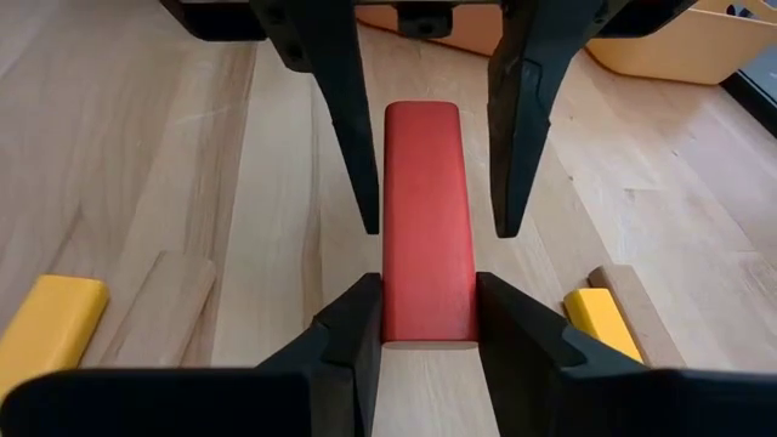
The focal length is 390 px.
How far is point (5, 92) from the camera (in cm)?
22.5
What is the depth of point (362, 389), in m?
0.068
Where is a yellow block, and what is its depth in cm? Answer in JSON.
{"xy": [44, 340], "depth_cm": 14.2}
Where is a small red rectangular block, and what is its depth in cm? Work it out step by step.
Pixel: (430, 313)
Edges: (384, 222), (469, 222)
Span in pixels = 469 - 384 = 85 px
True span ≈ 2.3 cm
Distance = focal length × true span / span in pixels = 390 × 2.3 / 85 = 10.6 cm
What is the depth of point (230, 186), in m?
0.220
